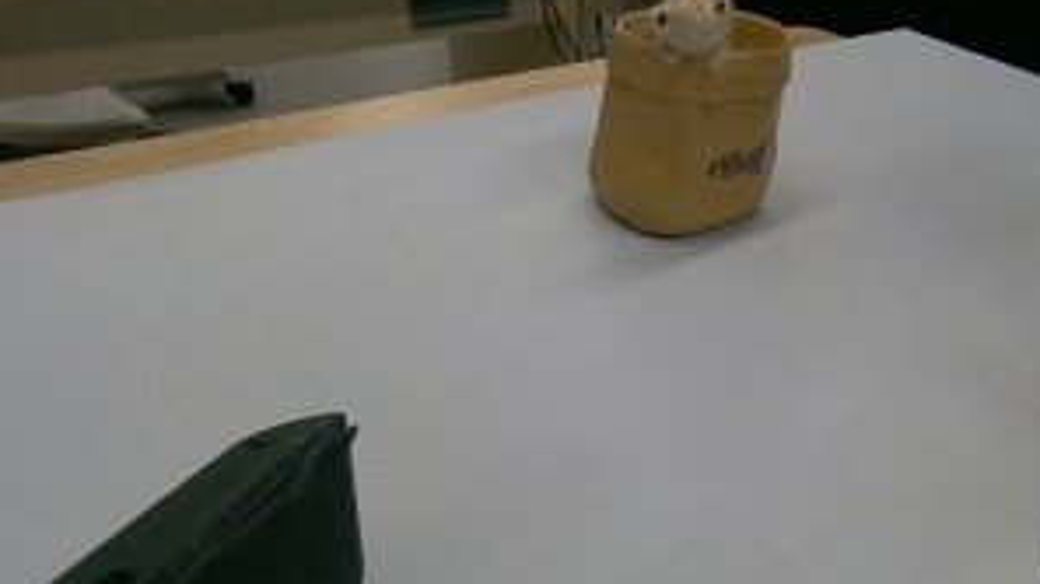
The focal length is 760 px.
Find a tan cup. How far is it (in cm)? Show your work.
Position in the image: (684, 127)
Edges: (602, 106), (775, 136)
Apparent span = sqrt((775 - 602)^2 + (136 - 106)^2) = 176 px
True span ≈ 7.5 cm
Distance from the camera = focal length * true span / apparent span = 760 * 7.5 / 176 = 32.4 cm
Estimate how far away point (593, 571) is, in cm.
20.2
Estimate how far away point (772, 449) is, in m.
0.242
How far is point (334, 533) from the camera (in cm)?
8.3
